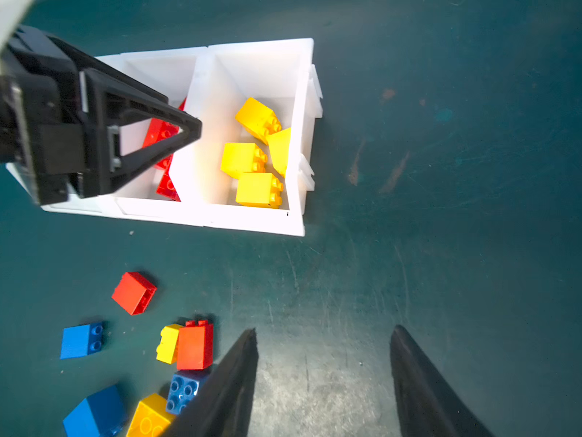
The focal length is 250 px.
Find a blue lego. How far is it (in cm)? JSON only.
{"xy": [80, 337], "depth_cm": 29.0}
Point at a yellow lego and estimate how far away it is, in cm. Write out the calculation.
Location: (257, 117)
Edges: (250, 133), (268, 108)
Size in pixels = √((268 − 250)² + (133 − 108)²) = 31 px
Physical size ≈ 3.5 cm
Depth = focal length × physical size / size in pixels = 250 × 3.5 / 31 = 28.2 cm
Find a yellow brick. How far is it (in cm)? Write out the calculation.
Location: (245, 158)
Edges: (244, 143), (244, 172)
Size in pixels = 172 − 143 = 29 px
Physical size ≈ 3.3 cm
Depth = focal length × physical size / size in pixels = 250 × 3.3 / 29 = 28.4 cm
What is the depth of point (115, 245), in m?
0.33
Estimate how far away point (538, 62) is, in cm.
27.3
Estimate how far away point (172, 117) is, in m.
0.18
